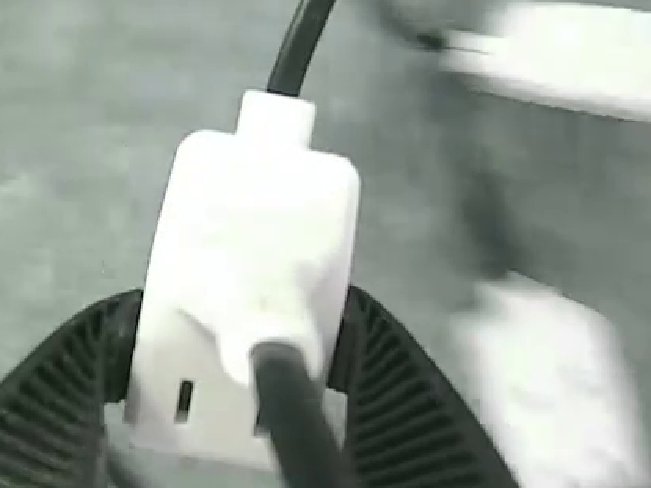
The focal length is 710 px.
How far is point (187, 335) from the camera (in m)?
0.112
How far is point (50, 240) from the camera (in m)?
0.192
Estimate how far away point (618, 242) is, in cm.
19.2
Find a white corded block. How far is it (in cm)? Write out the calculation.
Position in the image: (621, 63)
Opposite edges: (598, 113), (613, 6)
Size in pixels = √((613 − 598)² + (113 − 6)²) = 108 px
Real size ≈ 2.4 cm
Depth = focal length × real size / size in pixels = 710 × 2.4 / 108 = 15.8 cm
